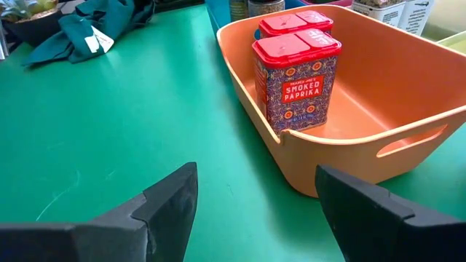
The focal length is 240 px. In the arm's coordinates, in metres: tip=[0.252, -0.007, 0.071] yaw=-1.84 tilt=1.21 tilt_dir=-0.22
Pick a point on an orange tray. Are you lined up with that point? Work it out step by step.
Orange tray: pixel (349, 152)
Going straight down, the gripper lands at: (266, 252)
Error right in the image ≈ 0.048 m
Error up in the image ≈ 0.016 m
Image right, in the arm's axes = (cos(yaw), sin(yaw)) = (cos(-1.84), sin(-1.84)) = (-0.266, -0.964)
Image up, in the arm's axes = (-sin(yaw), cos(yaw)) = (0.964, -0.266)
Move = error right × image right + error up × image up = 0.048 × (-0.266, -0.964) + 0.016 × (0.964, -0.266) = (0.003, -0.051) m
Goal = tip + move = (0.252, -0.007) + (0.003, -0.051) = (0.255, -0.058) m
Length of the move = √(0.003² + (-0.051)²) = 0.051 m
Lined up (within 0.02 m)? 0.051 ≥ 0.02, so no
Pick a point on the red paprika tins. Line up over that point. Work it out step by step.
Red paprika tins: pixel (295, 69)
Going straight down, the gripper lands at: (266, 252)
Error right in the image ≈ 0.036 m
Error up in the image ≈ 0.103 m
Image right, in the arm's axes = (cos(yaw), sin(yaw)) = (cos(-1.84), sin(-1.84)) = (-0.266, -0.964)
Image up, in the arm's axes = (-sin(yaw), cos(yaw)) = (0.964, -0.266)
Move = error right × image right + error up × image up = 0.036 × (-0.266, -0.964) + 0.103 × (0.964, -0.266) = (0.090, -0.062) m
Goal = tip + move = (0.252, -0.007) + (0.090, -0.062) = (0.342, -0.069) m
Length of the move = √(0.090² + (-0.062)²) = 0.109 m
Lined up already (within 0.02 m)? 0.109 ≥ 0.02, so no
